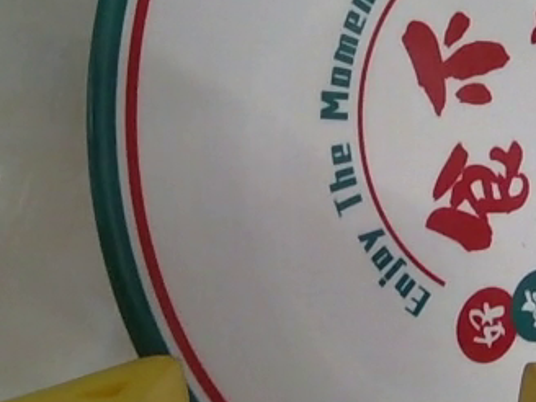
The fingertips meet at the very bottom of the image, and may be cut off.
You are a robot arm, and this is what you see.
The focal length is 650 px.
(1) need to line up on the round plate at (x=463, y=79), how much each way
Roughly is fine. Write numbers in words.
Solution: One inch right; one inch up
